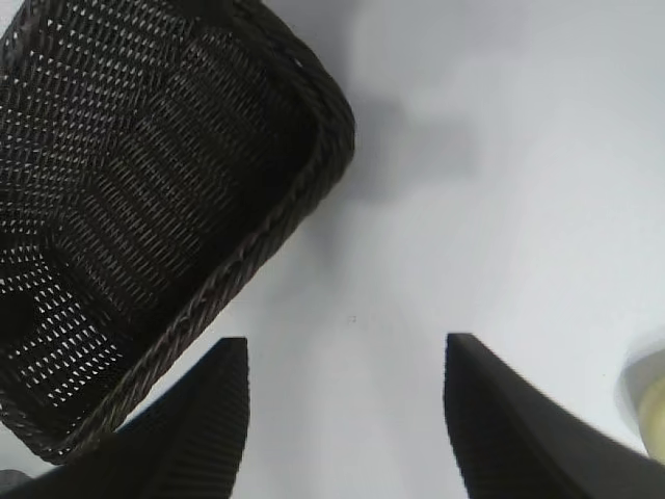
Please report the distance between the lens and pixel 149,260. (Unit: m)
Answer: 0.348 m from the camera.
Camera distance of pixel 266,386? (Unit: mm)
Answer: Approximately 344 mm.
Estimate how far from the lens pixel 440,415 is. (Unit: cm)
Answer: Estimated at 30.8 cm.
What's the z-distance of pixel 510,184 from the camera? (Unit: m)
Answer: Approximately 0.294 m.
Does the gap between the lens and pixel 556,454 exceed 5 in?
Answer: no
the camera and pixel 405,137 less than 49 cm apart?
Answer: yes
